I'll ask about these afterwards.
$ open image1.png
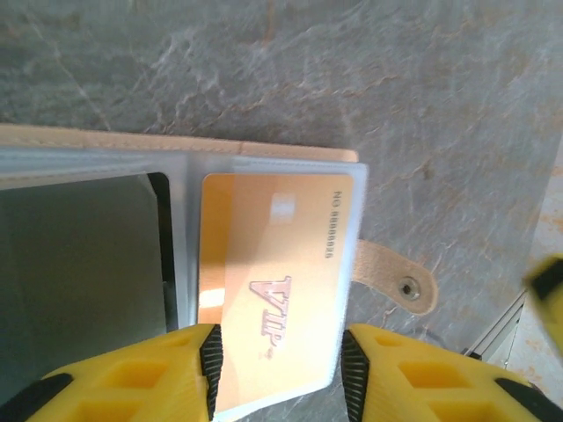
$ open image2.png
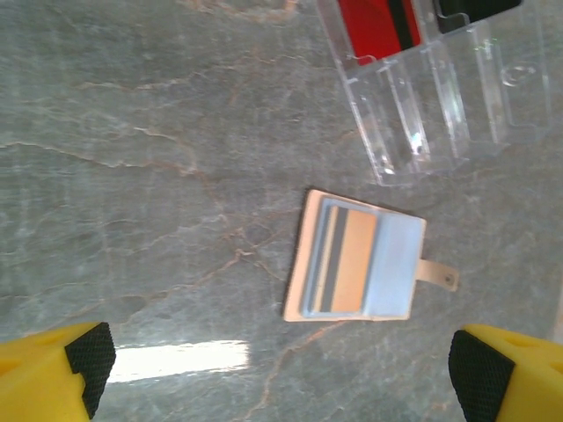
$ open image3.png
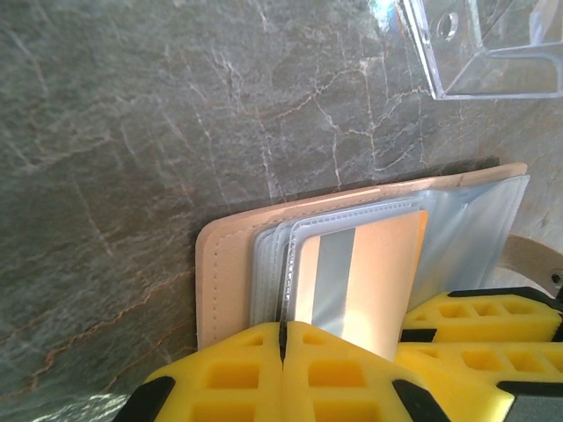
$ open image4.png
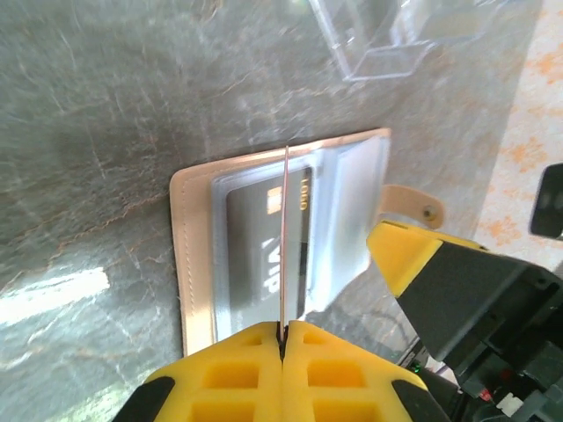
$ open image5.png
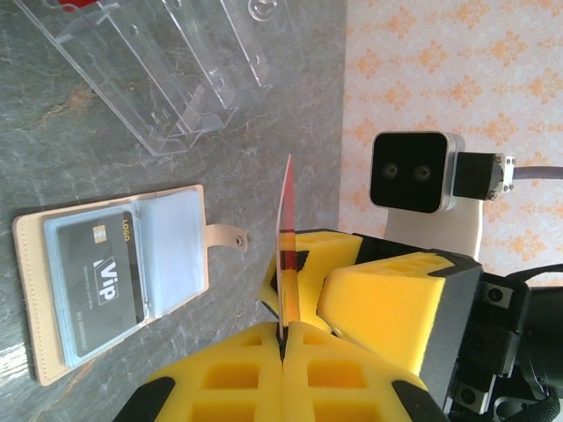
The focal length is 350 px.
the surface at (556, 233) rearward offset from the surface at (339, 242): 433 mm.
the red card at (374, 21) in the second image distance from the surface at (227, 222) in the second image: 183 mm.
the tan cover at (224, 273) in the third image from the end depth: 79 mm.
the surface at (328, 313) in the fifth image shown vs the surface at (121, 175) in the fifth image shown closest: The surface at (328, 313) in the fifth image shown.
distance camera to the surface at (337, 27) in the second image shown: 270 mm.
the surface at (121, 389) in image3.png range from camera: 77 mm.
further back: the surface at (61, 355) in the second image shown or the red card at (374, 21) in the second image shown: The red card at (374, 21) in the second image shown.
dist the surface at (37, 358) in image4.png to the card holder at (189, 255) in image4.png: 53 mm.
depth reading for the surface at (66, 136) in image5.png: 209 mm.
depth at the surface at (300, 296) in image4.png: 186 mm.
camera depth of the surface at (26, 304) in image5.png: 194 mm.
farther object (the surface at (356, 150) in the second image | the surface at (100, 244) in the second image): The surface at (356, 150) in the second image.
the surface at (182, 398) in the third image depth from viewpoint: 57 mm.
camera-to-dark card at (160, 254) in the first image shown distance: 101 mm.
